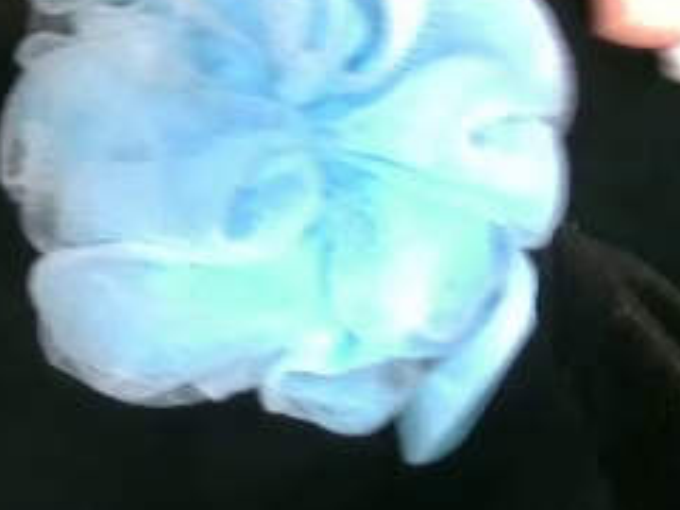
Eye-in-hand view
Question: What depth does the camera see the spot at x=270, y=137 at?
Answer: 7.6 inches.

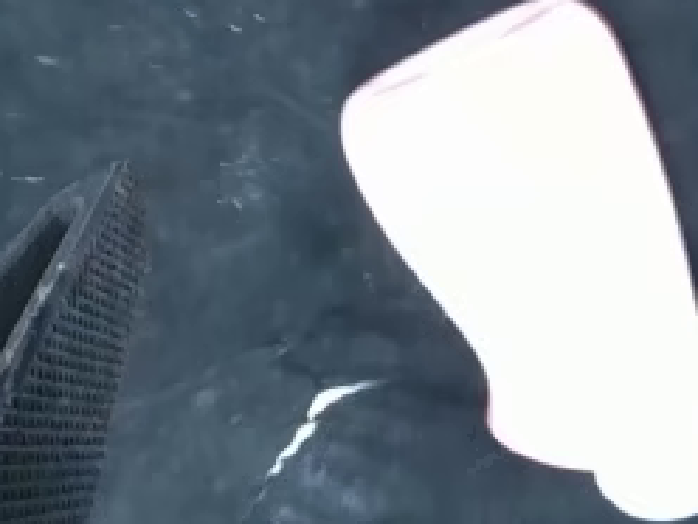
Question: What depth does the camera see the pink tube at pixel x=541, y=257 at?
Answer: 6.7 inches.

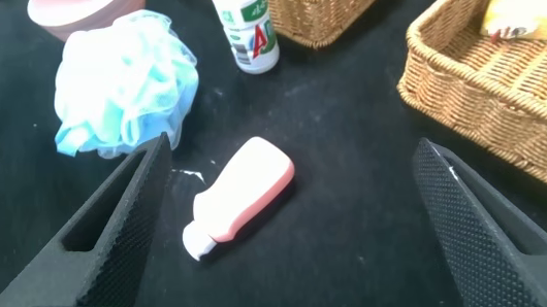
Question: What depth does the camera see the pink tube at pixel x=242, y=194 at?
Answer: 11.2 inches.

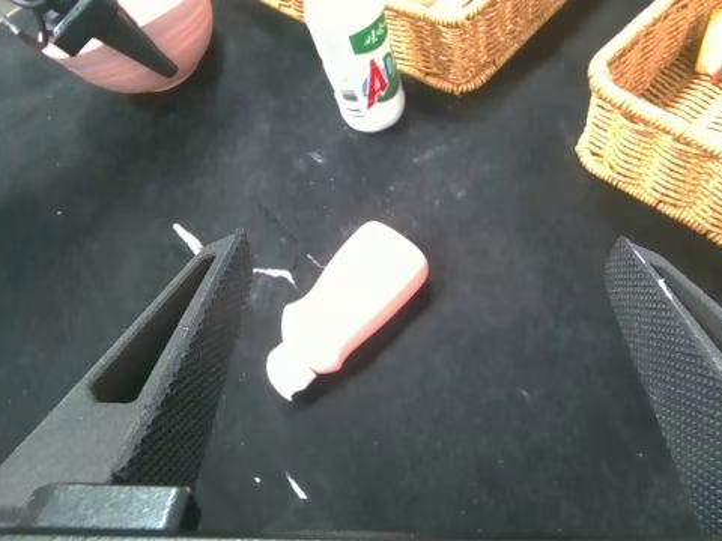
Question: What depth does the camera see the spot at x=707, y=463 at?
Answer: 3.0 inches.

